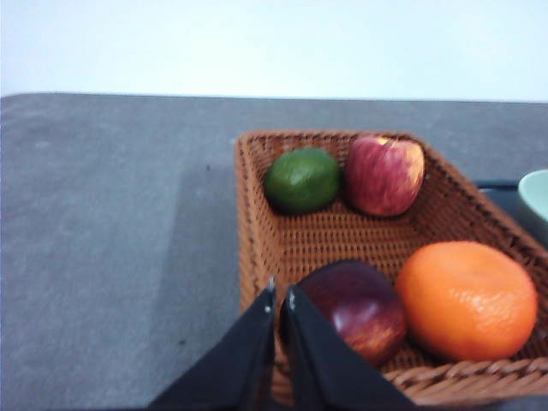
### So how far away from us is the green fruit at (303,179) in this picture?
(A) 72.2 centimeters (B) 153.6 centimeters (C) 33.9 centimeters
(C) 33.9 centimeters

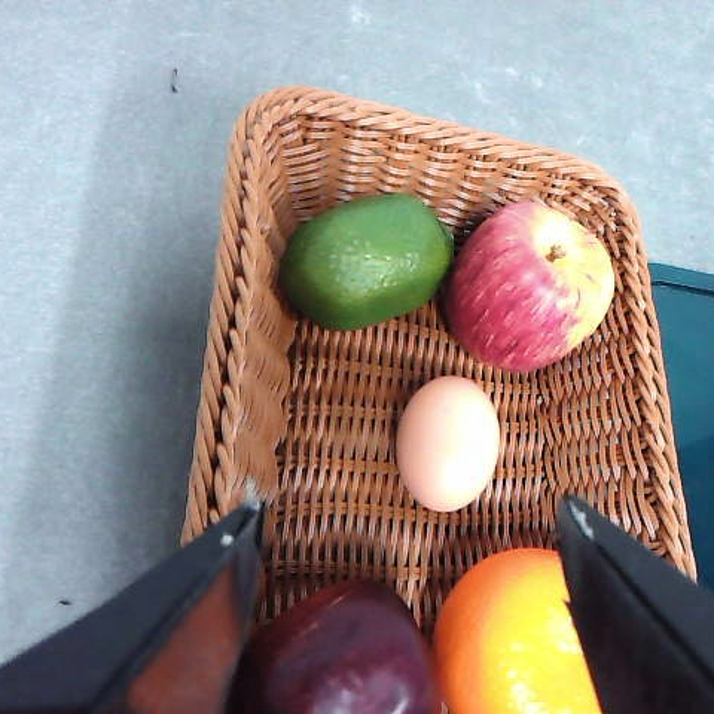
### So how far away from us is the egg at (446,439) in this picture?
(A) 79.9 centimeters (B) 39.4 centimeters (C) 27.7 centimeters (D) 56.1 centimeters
(C) 27.7 centimeters

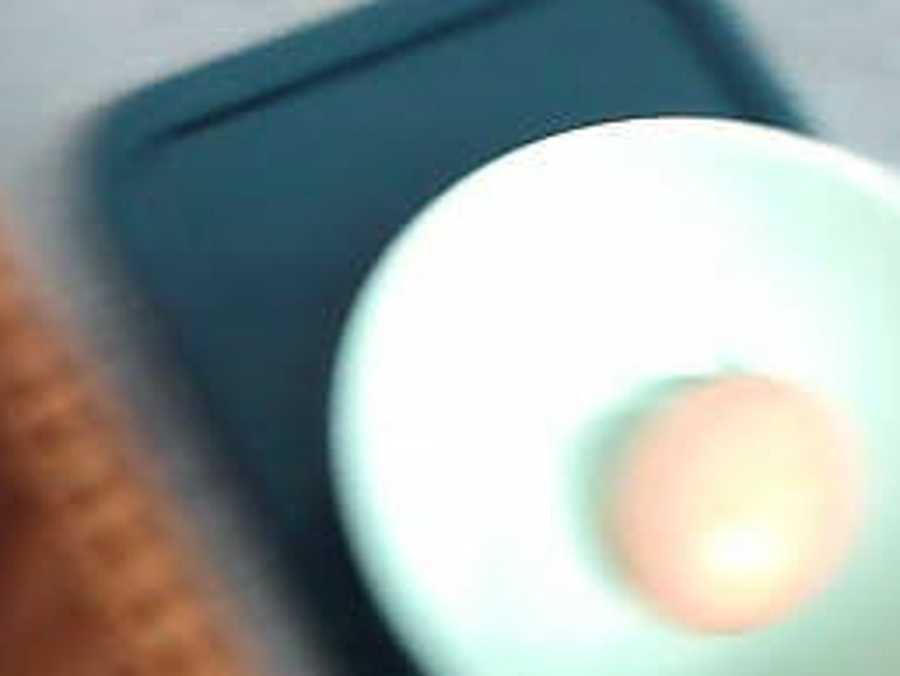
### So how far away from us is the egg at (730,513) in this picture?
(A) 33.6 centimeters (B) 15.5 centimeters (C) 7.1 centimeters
(A) 33.6 centimeters

